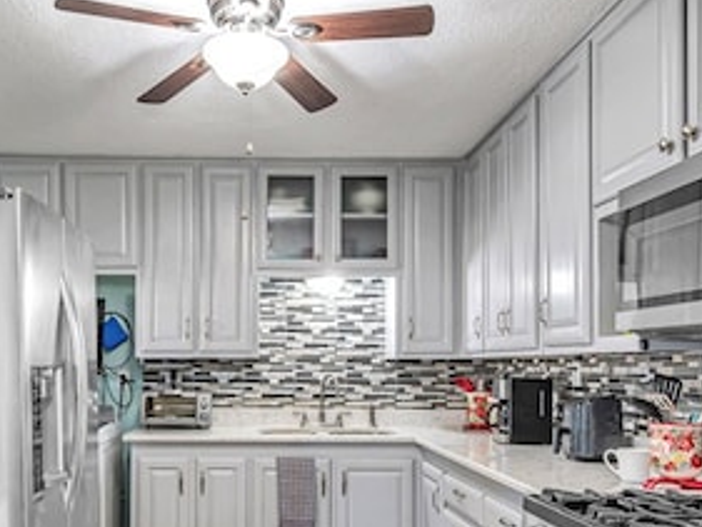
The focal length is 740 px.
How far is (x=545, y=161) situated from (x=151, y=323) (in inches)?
84.6

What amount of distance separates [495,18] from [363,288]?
206cm

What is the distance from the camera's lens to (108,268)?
3.92 metres

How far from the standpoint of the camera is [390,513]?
3.63 m

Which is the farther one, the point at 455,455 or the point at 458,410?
the point at 458,410

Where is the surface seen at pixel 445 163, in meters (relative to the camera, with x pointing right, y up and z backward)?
(0.51, 0.53, -4.28)

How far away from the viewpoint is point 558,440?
10.3 ft

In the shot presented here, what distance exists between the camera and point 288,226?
13.6 feet

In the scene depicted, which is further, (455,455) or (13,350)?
(455,455)

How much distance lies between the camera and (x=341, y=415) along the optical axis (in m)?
4.20

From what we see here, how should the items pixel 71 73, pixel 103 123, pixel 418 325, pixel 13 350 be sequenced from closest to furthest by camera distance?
pixel 13 350, pixel 71 73, pixel 103 123, pixel 418 325

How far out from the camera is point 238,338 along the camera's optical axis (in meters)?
3.98

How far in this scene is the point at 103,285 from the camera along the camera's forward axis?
13.5 feet

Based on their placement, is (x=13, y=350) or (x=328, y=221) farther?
(x=328, y=221)

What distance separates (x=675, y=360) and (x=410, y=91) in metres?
1.46

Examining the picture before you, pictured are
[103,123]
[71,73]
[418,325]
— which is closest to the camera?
[71,73]

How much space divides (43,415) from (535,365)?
2.58 m

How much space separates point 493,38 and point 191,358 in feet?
7.65

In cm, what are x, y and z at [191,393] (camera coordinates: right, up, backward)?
(-90, -73, -402)

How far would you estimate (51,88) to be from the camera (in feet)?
9.92

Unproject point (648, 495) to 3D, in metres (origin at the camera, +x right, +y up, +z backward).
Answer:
(0.75, -0.60, -1.90)

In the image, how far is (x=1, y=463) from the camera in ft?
6.34

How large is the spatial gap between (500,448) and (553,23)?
1726 mm
